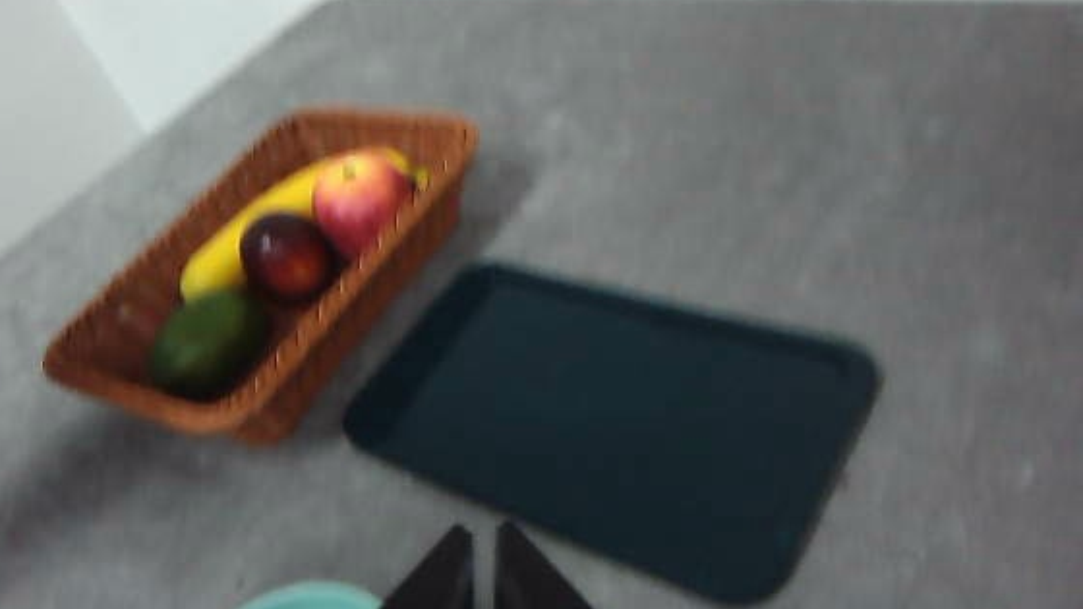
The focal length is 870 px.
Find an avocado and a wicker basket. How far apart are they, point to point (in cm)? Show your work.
Avocado: at (213, 341), depth ≈ 54.9 cm
Wicker basket: at (97, 356), depth ≈ 58.9 cm
Gap across the image ≈ 9.1 cm
Depth gap = 58.9 - 54.9 = 4.0 cm
Total distance = sqrt(gap across the image^2 + depth gap^2) = sqrt(9.1^2 + 4.0^2) = 9.9 cm
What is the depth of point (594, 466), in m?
0.456
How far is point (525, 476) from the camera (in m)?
0.463
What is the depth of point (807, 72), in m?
0.649
